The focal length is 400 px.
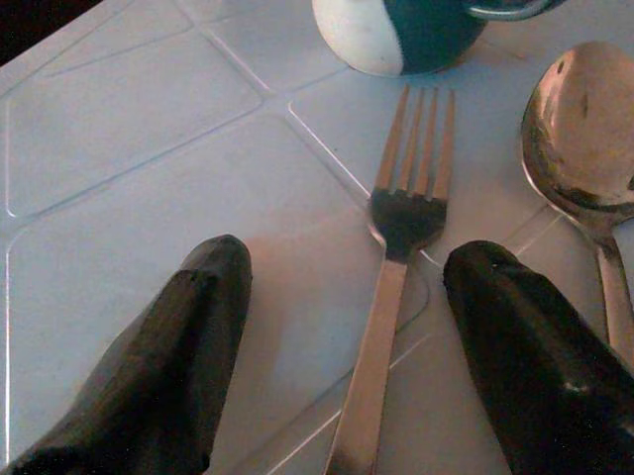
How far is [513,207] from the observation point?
0.388 ft

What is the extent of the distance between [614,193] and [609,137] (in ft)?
0.055

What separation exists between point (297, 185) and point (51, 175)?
8.2cm

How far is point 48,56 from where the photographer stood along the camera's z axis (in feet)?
0.599

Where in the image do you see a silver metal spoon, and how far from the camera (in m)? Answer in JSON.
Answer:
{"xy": [584, 148], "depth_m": 0.115}

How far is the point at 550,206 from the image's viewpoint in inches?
4.66

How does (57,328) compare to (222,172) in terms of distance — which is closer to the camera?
(57,328)

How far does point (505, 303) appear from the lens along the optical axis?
7.2 cm

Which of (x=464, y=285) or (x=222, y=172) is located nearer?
(x=464, y=285)

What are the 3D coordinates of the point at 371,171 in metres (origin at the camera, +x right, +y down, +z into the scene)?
(0.017, -0.019, 0.126)

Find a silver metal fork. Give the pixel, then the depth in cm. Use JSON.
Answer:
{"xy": [396, 287], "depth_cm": 10.1}

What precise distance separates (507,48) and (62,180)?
0.177 m

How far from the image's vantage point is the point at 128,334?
6.6cm

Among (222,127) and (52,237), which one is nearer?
(52,237)

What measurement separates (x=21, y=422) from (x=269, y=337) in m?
0.055

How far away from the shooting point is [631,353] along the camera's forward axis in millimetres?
88

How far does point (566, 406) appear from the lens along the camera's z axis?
0.190 ft

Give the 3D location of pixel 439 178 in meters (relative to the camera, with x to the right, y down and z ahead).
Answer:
(0.037, -0.017, 0.122)

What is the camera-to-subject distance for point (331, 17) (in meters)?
0.150
